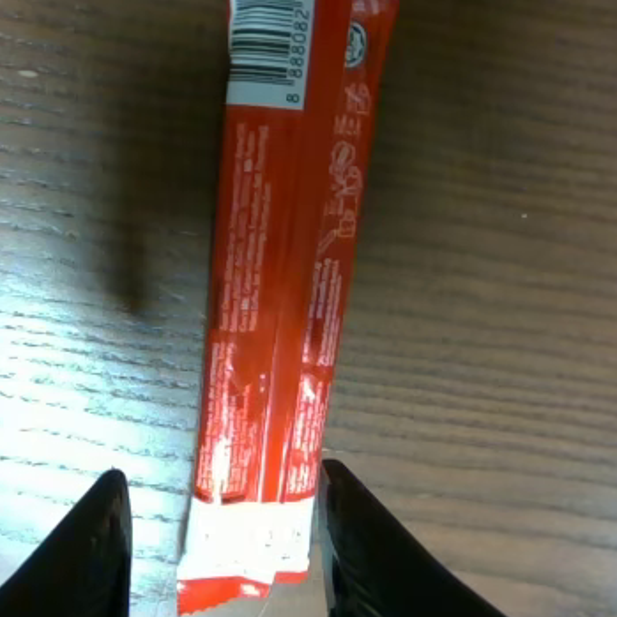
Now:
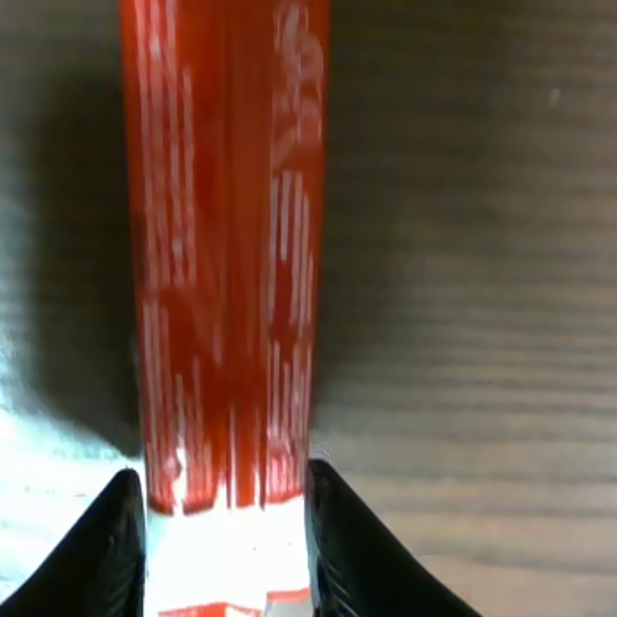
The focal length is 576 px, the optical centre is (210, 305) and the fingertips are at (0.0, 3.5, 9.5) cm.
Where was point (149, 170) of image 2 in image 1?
[232, 249]
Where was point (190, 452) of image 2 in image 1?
[233, 453]
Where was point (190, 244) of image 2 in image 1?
[252, 304]
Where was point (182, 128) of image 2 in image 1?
[260, 220]
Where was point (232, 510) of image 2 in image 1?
[258, 503]
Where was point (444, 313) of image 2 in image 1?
[430, 366]
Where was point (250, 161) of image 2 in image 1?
[303, 245]
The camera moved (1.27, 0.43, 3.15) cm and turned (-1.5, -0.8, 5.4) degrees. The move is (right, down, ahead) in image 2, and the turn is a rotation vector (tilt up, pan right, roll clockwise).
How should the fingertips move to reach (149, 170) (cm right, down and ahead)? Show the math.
Same point in image 1: (232, 249)
Lens distortion: small
Corrected for the turn = (232, 249) rotated by (1.5, 0.8, -5.4) degrees = (234, 232)
Parallax in x = 234 - 149 = 85 px
Pixels from centre = 234 - 210 = 24 px
Depth = (focal length * move right - pixels from centre * move ahead) / parallax = (576 * 1.27 - 24 * 3.15) / 85 = (731.52 - 75.6) / 85 = 655.92 / 85 = 7.7 cm
Right of the camera = (x - centre x) * depth / focal length = (149 - 210) * 7.7 / 576 = -0.8 cm
Down from the camera = (y - centre y) * depth / focal length = (170 - 305) * 7.7 / 576 = -1.8 cm
From the fingertips = (right, down, depth) - fingertips = (-0.8, -1.8, 7.7) - (0.0, 3.5, 9.5) = (-0.8, -5.3, -1.8) cm
Would closing now pinch that exact spot? no
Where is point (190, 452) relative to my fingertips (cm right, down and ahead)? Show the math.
Same point in image 1: (233, 453)
Lens distortion: small
Corrected for the turn = (233, 453) rotated by (1.5, 0.8, -5.4) degrees = (254, 434)
Parallax in x = 254 - 190 = 64 px
Pixels from centre = 254 - 210 = 44 px
Depth = (focal length * move right - pixels from centre * move ahead) / parallax = (576 * 1.27 - 44 * 3.15) / 64 = (731.52 - 138.6) / 64 = 592.92 / 64 = 9.3 cm
Right of the camera = (x - centre x) * depth / focal length = (190 - 210) * 9.3 / 576 = -0.3 cm
Down from the camera = (y - centre y) * depth / focal length = (452 - 305) * 9.3 / 576 = 2.4 cm
From the fingertips = (right, down, depth) - fingertips = (-0.3, 2.4, 9.3) - (0.0, 3.5, 9.5) = (-0.3, -1.1, -0.2) cm
Would closing now pinch that exact spot? maybe
